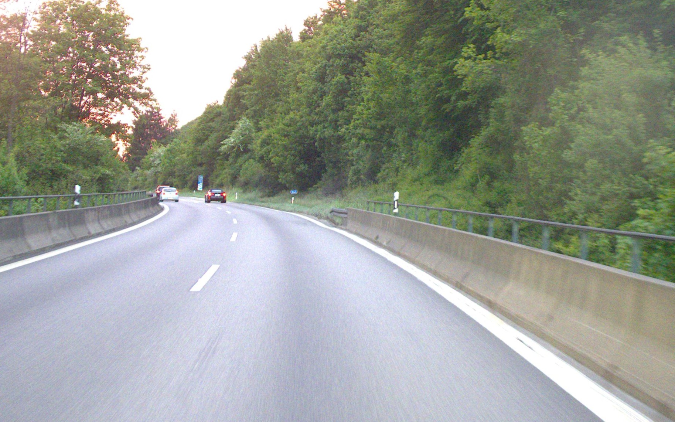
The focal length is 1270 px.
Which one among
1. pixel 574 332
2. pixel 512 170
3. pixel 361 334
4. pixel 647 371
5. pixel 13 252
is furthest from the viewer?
pixel 512 170

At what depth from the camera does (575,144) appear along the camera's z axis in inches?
1650

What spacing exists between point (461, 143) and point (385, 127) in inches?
421

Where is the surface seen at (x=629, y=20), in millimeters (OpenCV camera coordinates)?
(10637, -6909, 46180)

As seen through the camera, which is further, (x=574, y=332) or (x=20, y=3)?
(x=20, y=3)

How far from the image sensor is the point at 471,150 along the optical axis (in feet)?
194

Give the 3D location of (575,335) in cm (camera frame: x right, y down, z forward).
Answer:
(228, 119, 1216)

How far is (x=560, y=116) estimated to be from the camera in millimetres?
46627

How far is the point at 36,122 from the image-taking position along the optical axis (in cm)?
7519

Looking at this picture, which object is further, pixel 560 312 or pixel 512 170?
pixel 512 170

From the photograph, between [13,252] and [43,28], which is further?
[43,28]

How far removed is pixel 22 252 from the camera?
82.2ft

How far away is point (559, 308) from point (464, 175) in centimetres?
5270

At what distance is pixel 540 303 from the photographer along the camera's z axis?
47.2 ft

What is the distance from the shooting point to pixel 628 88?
1464 inches

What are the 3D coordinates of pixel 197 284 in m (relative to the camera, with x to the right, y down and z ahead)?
(-2.13, 1.11, 19.17)

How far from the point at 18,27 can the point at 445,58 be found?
25908mm

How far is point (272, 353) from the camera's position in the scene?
463 inches

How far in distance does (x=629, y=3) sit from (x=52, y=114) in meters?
37.8

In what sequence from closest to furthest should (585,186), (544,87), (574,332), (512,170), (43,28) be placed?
1. (574,332)
2. (585,186)
3. (544,87)
4. (512,170)
5. (43,28)

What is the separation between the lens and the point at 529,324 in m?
14.4

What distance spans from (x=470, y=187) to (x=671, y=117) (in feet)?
59.7

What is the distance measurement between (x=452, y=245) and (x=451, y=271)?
5.34 feet
